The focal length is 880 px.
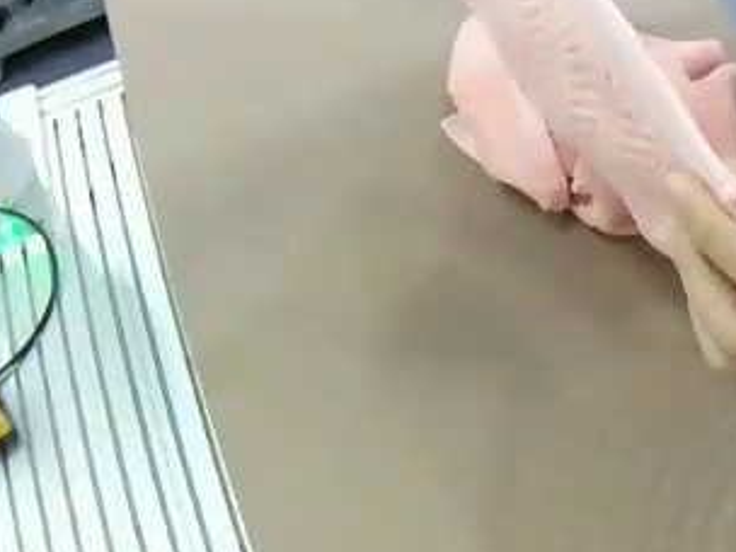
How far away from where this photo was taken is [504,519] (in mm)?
601

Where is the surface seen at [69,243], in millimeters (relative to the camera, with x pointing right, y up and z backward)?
(-332, 42, -941)

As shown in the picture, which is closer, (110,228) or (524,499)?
(524,499)

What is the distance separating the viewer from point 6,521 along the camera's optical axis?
0.791 metres

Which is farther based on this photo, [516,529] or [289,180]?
[289,180]

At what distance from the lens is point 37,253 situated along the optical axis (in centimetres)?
93.8

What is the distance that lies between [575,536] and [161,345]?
1.509 feet

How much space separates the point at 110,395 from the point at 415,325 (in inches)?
13.46

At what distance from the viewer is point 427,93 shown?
802 millimetres

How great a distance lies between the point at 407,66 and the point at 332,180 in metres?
0.146

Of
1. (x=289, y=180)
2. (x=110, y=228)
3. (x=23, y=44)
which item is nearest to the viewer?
(x=289, y=180)

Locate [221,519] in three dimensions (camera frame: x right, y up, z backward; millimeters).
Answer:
(-135, -216, -764)

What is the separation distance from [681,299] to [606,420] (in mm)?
124

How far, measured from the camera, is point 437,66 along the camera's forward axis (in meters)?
0.818

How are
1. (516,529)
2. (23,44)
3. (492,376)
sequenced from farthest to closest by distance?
1. (23,44)
2. (492,376)
3. (516,529)

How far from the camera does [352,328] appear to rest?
68.9 cm

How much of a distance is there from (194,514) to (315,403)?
202mm

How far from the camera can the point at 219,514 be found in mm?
766

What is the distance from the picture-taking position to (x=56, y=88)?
3.506 ft

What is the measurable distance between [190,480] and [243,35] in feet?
1.447

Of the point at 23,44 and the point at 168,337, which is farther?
the point at 23,44

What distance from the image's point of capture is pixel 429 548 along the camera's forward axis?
597 mm

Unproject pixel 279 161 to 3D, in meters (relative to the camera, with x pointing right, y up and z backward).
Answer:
(-0.079, 0.103, -0.780)
